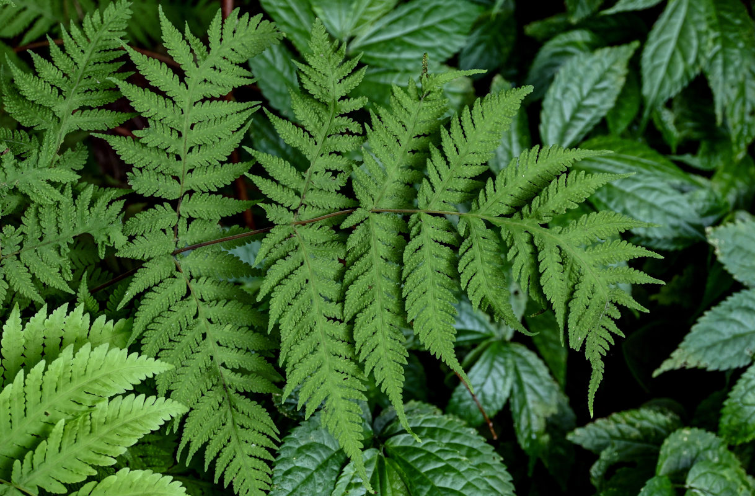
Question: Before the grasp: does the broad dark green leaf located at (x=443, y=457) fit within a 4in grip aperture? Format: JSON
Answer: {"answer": true}

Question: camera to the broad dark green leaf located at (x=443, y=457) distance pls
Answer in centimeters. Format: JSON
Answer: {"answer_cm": 36}

